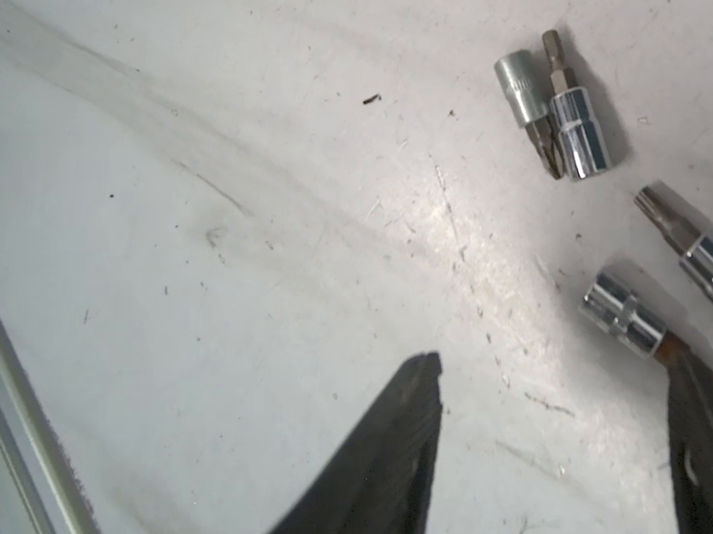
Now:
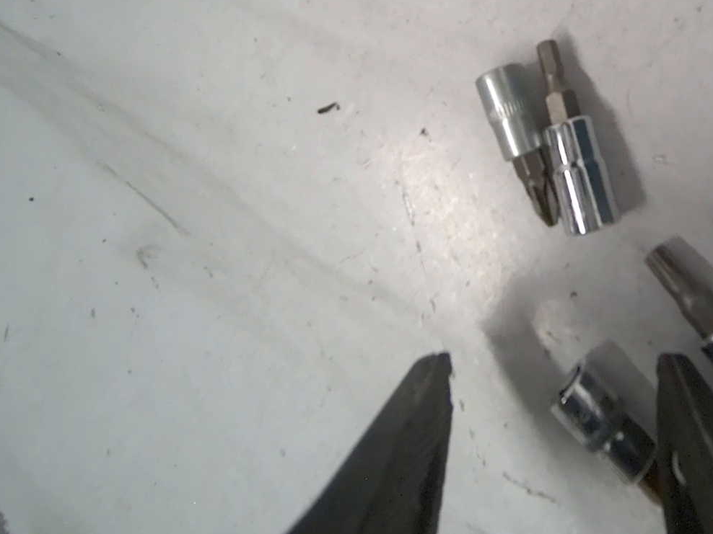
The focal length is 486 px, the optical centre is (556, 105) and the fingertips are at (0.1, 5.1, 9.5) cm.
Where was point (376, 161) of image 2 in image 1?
[412, 140]
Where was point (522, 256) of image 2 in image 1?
[535, 208]
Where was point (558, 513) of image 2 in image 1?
[572, 422]
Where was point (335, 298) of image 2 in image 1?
[380, 258]
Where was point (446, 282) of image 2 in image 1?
[472, 235]
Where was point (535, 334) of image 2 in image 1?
[548, 272]
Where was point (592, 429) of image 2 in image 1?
[610, 318]
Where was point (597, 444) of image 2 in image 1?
[617, 329]
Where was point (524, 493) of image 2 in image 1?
[543, 408]
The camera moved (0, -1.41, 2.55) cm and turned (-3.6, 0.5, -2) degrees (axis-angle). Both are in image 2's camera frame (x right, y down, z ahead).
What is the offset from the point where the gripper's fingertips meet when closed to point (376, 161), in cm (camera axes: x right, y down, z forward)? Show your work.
Same point in image 1: (412, 140)
Lens distortion: small
Corrected for the turn = (412, 140) rotated by (3.6, -0.5, 2) degrees = (407, 104)
Shift in y = 104 − 161 = -57 px
Pixels from centre = 104 − 105 = -1 px
Depth = (focal length × move down − pixels from centre × move ahead) / shift = (486 × (-1.41) − (-1) × 2.55) / (-57) = (-685.26 − (-2.55)) / (-57) = -682.71 / (-57) = 12.0 cm
Right of the camera = (x − centre x) × depth / focal length = (376 − 556) × 12.0 / 486 = -4.4 cm
Down from the camera = (y − centre y) × depth / focal length = (161 − 105) × 12.0 / 486 = 1.4 cm
Offset = (right, down, depth) − fingertips = (-4.4, 1.4, 12.0) − (0.1, 5.1, 9.5) = (-4.5, -3.7, 2.5) cm
If I closed now, would that point be between the fingertips? no
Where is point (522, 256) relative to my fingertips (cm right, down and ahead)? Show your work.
Same point in image 1: (535, 208)
Lens distortion: small
Corrected for the turn = (535, 208) rotated by (3.6, -0.5, 2) degrees = (528, 176)
Shift in y = 176 − 256 = -80 px
Pixels from centre = 176 − 105 = 71 px
Depth = (focal length × move down − pixels from centre × move ahead) / shift = (486 × (-1.41) − 71 × 2.55) / (-80) = (-685.26 − 181.05) / (-80) = -866.31 / (-80) = 10.8 cm
Right of the camera ≈ -0.7 cm
Down from the camera ≈ 3.1 cm
Offset = (right, down, depth) − fingertips = (-0.7, 3.1, 10.8) − (0.1, 5.1, 9.5) = (-0.8, -2.0, 1.3) cm
If I closed now, would that point be between the fingertips? no
